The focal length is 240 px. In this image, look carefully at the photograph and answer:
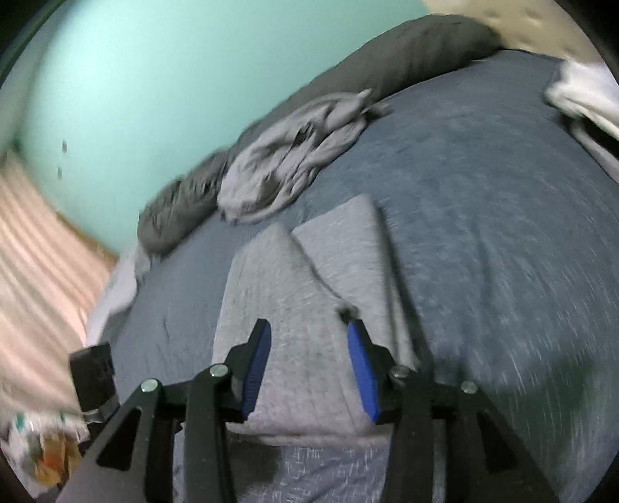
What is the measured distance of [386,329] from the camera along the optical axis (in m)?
0.188

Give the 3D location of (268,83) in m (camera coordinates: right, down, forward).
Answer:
(-0.181, -0.802, 0.807)

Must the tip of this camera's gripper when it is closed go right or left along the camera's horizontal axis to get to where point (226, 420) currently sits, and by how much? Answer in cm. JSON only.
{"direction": "left", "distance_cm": 3.0}

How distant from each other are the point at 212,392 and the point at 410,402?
0.064 m

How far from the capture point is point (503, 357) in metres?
0.129

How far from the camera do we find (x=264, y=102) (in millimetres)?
873

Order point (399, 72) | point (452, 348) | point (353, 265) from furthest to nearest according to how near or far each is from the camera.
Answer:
point (399, 72)
point (353, 265)
point (452, 348)

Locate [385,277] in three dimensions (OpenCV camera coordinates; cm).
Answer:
(7.3, 1.1, 22.1)

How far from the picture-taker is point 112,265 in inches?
58.99

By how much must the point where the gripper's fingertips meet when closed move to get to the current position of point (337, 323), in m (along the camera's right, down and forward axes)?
(0.022, 0.012, 0.066)

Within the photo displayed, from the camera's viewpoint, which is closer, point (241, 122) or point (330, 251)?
point (330, 251)

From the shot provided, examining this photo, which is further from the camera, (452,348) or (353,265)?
(353,265)

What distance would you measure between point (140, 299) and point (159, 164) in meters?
0.745

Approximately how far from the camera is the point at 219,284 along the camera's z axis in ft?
1.564

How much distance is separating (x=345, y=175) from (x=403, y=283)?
0.959 feet

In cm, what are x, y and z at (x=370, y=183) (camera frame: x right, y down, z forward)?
(10.2, -14.0, 37.7)

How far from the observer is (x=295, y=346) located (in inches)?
7.94

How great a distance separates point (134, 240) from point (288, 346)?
182.1cm

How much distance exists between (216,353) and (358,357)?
0.759 feet

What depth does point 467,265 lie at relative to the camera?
0.639 feet

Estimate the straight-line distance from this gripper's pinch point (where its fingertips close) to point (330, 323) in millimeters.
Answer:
73

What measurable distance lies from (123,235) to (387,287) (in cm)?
193.5

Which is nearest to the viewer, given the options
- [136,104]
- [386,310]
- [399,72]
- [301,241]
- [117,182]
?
[386,310]

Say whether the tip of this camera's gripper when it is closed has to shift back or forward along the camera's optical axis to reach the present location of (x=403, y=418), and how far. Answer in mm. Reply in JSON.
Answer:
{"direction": "back", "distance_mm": 73}

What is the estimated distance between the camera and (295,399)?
0.528 ft

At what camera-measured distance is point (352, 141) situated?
510mm

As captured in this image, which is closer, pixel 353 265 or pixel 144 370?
pixel 353 265
